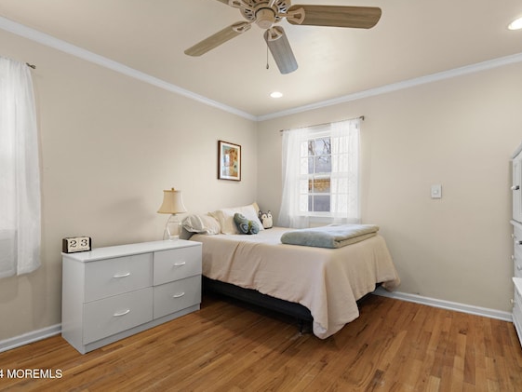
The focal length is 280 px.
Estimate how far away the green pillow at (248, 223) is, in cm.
341.8
